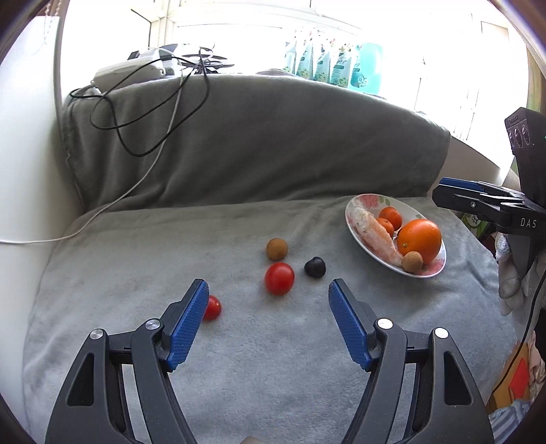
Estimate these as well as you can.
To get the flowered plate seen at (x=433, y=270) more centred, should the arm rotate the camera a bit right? yes
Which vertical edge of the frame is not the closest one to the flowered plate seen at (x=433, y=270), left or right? left
